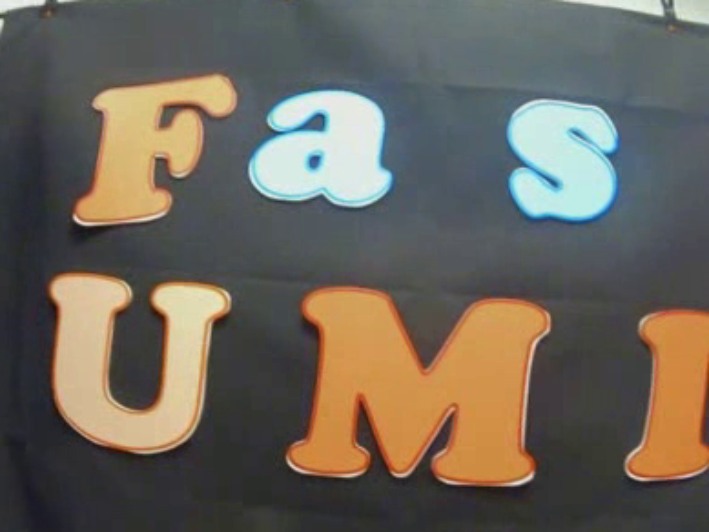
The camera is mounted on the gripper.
depth from camera for the spot at (x=119, y=518) Answer: Around 83.2 cm
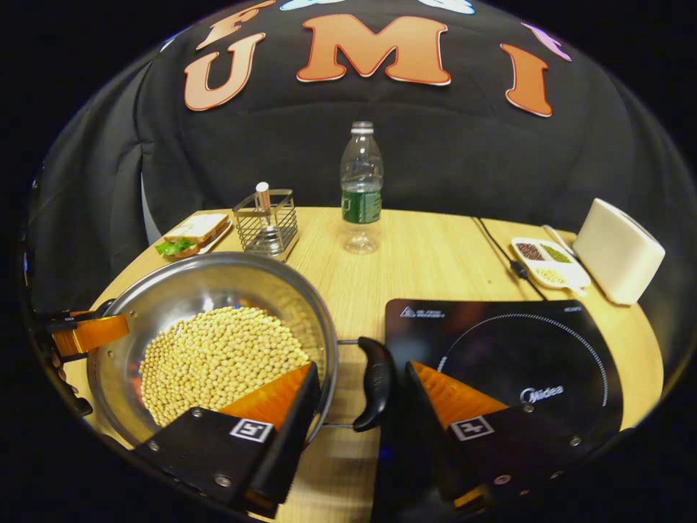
depth from camera for the spot at (x=329, y=110) Answer: Around 42.2 cm
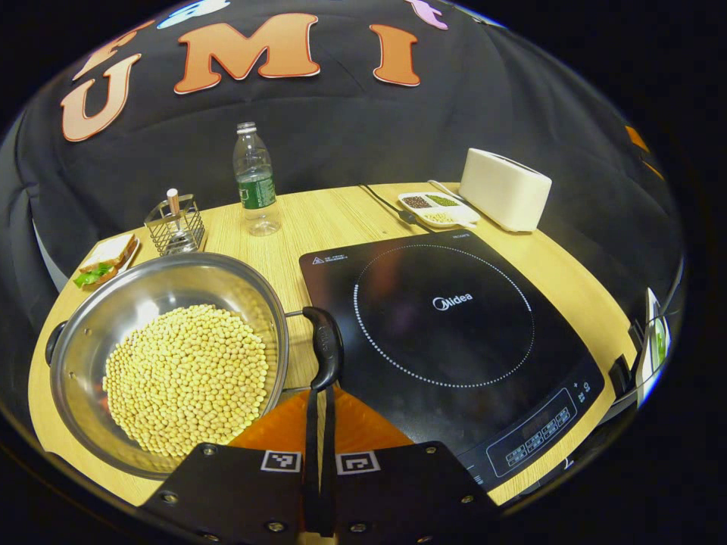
depth from camera for the spot at (x=433, y=260) Answer: Around 28.3 cm
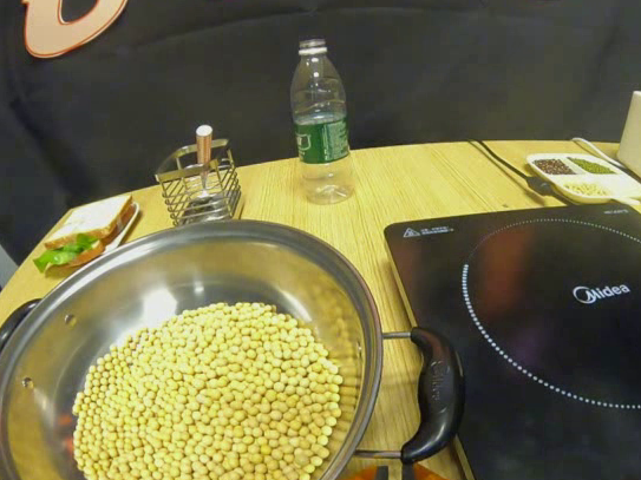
depth from camera for the black induction cooktop at (x=607, y=362) Answer: Around 15.6 cm
